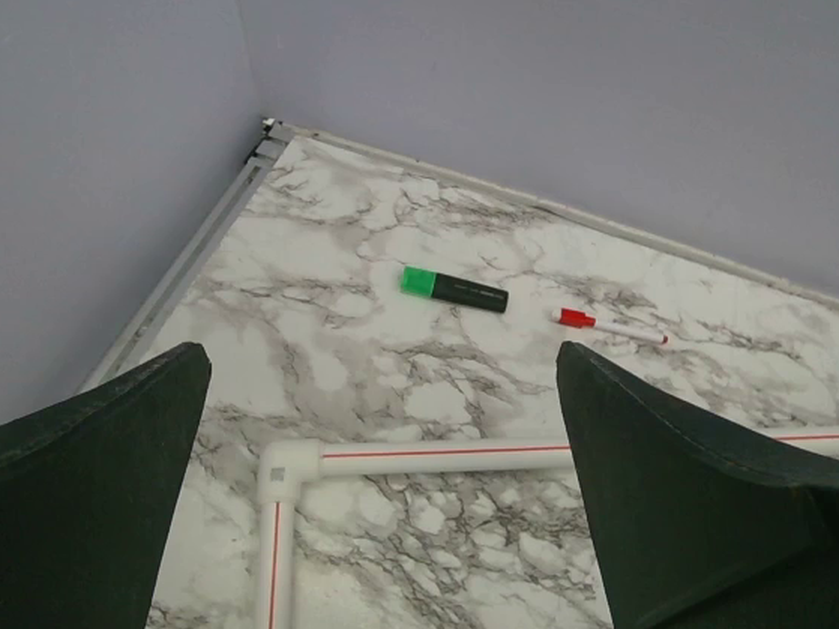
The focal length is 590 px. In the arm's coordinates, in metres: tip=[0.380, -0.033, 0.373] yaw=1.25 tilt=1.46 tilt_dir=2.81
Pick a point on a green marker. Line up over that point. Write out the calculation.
Green marker: at (422, 282)
Spot straight below the gripper: (368, 566)
Offset right in the picture ≈ 0.044 m
Offset up in the picture ≈ 0.249 m
Picture right, in the arm's axes = (cos(yaw), sin(yaw)) = (cos(1.25), sin(1.25)) = (0.315, 0.949)
Picture up, in the arm's axes = (-sin(yaw), cos(yaw)) = (-0.949, 0.315)
Move = offset right × picture right + offset up × picture up = 0.044 × (0.315, 0.949) + 0.249 × (-0.949, 0.315) = (-0.222, 0.120) m
New position = tip + move = (0.380, -0.033) + (-0.222, 0.120) = (0.158, 0.087) m
Length of the move = √((-0.222)² + 0.120²) = 0.252 m
Lined up before moving (within 0.02 m)? 0.252 ≥ 0.02, so no
